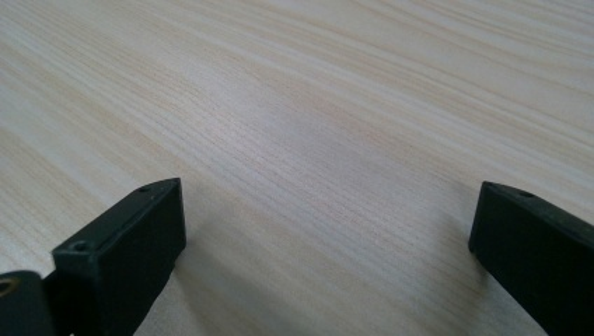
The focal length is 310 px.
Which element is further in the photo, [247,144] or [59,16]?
[59,16]

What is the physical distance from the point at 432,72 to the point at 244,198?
0.097 m

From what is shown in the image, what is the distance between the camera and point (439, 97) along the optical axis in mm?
126

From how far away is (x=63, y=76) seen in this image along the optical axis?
13.2cm

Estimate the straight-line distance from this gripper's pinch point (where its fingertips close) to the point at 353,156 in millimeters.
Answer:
17

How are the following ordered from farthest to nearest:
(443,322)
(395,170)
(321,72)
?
1. (321,72)
2. (395,170)
3. (443,322)

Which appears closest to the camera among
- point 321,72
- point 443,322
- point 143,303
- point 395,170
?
point 143,303

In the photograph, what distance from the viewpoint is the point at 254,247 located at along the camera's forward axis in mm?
100

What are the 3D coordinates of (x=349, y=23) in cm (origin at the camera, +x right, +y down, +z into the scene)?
(2.6, -7.0, 14.6)

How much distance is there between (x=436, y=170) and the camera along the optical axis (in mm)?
112

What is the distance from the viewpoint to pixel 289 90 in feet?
0.421

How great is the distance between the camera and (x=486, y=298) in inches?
3.65

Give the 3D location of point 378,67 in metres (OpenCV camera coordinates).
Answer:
(0.036, -0.044, 0.133)

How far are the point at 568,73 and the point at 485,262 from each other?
10.3cm

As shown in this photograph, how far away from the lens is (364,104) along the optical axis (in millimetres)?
125

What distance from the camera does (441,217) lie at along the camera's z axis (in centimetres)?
10.4

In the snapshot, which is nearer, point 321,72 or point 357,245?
point 357,245

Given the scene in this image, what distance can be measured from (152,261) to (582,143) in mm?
151

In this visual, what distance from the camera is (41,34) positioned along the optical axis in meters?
0.144

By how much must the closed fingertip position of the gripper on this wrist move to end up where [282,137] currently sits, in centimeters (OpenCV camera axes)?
(-1.4, -1.8, 0.6)

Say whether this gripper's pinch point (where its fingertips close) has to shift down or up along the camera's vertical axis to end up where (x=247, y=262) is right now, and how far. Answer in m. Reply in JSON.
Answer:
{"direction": "down", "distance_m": 0.024}

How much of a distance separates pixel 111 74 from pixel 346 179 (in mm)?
111

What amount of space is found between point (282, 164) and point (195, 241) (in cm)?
4.0

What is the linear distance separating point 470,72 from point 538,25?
49mm

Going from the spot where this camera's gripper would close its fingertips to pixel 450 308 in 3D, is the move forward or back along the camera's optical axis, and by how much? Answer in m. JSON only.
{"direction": "back", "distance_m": 0.021}

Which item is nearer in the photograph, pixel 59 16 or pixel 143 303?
pixel 143 303

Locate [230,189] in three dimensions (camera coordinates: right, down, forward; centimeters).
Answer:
(-2.4, 0.8, 10.9)
